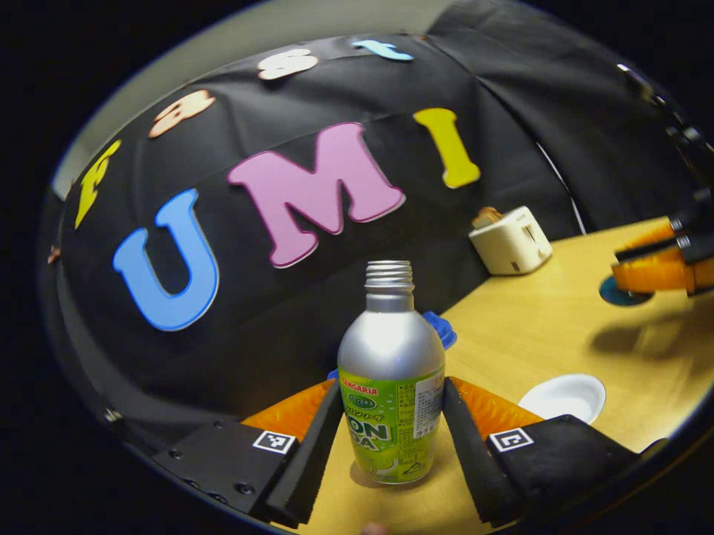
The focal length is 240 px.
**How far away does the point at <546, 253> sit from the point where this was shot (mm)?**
489 mm

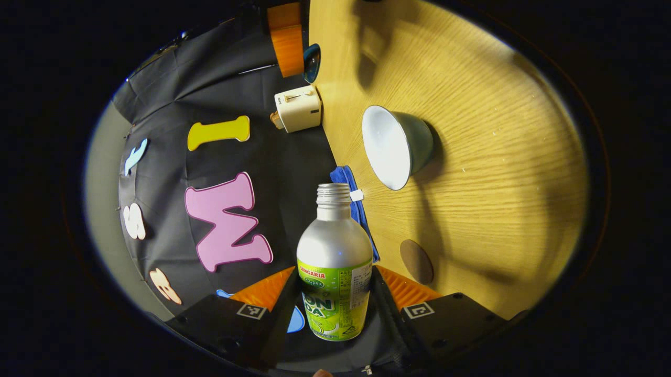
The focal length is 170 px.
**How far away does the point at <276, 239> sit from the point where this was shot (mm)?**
548 mm

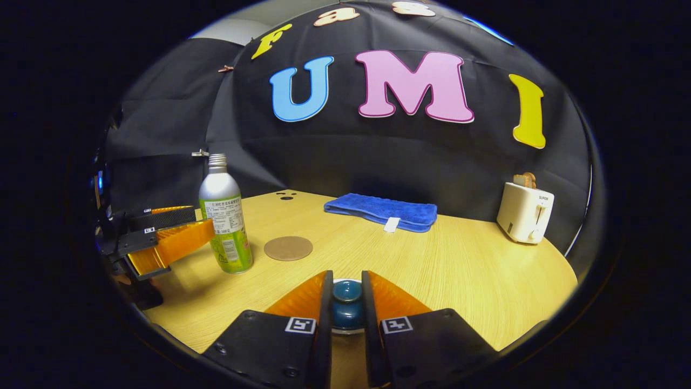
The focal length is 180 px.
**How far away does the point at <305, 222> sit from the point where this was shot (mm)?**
501 mm

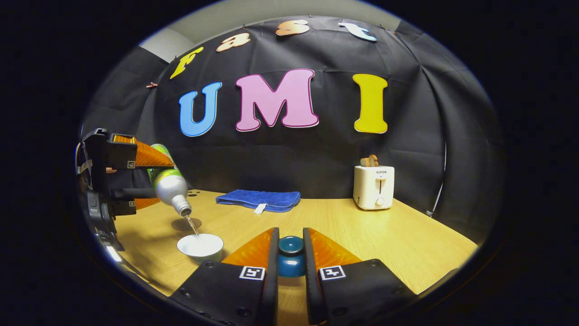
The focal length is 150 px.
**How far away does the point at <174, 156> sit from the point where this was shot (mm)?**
760 mm

